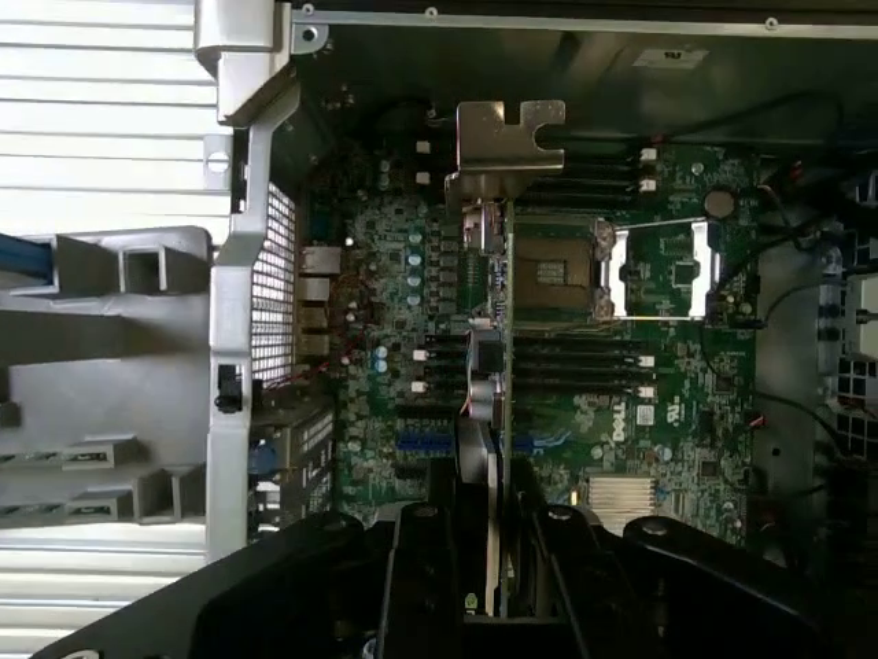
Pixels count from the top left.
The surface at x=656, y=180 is 2.0 centimetres above the tabletop.
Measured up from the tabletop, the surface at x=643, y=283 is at 1.9 centimetres.
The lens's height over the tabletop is 38.4 centimetres.
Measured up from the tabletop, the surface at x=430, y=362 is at 2.3 centimetres.
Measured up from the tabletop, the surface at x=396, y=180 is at 2.0 centimetres.
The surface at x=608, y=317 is 2.6 centimetres above the tabletop.
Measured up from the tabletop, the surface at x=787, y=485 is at 0.0 centimetres.
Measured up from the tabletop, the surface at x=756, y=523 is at 1.6 centimetres.
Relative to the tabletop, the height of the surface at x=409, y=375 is 1.9 centimetres.
